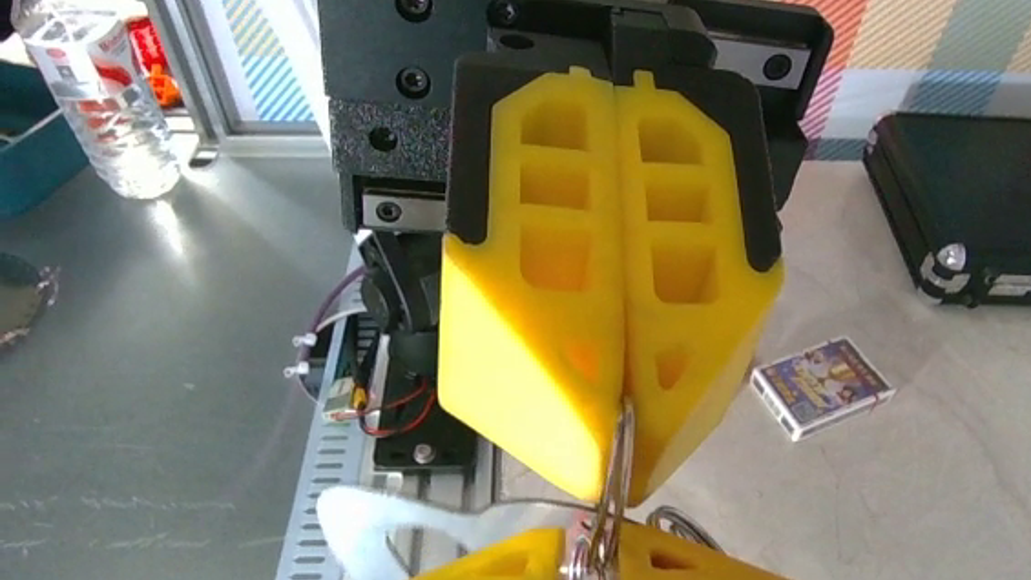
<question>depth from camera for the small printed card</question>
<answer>approximately 53.1 centimetres</answer>
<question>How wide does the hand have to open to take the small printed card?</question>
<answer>approximately 5.8 centimetres</answer>
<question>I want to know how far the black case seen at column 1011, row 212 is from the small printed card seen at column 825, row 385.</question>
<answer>approximately 24.0 centimetres</answer>
